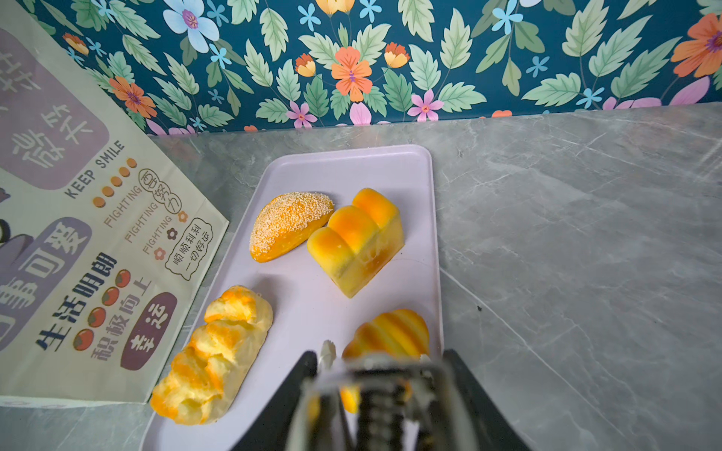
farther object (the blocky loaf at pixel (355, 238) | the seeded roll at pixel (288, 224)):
The seeded roll
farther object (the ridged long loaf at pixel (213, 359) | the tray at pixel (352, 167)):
The tray
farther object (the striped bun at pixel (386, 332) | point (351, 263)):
Point (351, 263)
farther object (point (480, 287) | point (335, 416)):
Point (480, 287)
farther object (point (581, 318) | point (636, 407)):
Point (581, 318)
